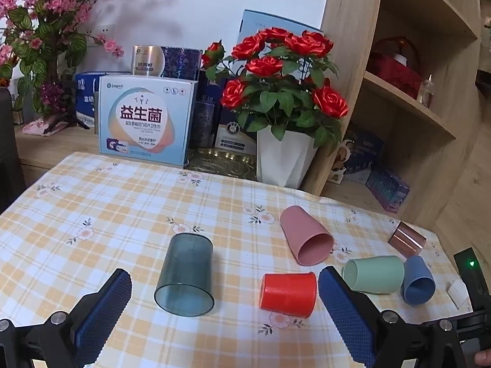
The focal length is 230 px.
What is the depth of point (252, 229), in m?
0.43
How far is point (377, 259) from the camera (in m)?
0.33
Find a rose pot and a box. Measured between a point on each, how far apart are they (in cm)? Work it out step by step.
Rose pot: pixel (282, 162), depth ~ 53.6 cm
Box: pixel (144, 112), depth ~ 56.0 cm
Gap across the image ~ 37.8 cm
Depth gap = 56.0 - 53.6 = 2.4 cm
Total distance = sqrt(gap across the image**2 + depth gap**2) = sqrt(37.8**2 + 2.4**2) = 37.9 cm
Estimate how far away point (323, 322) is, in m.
0.28
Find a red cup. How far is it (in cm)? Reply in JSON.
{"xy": [291, 294], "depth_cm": 26.1}
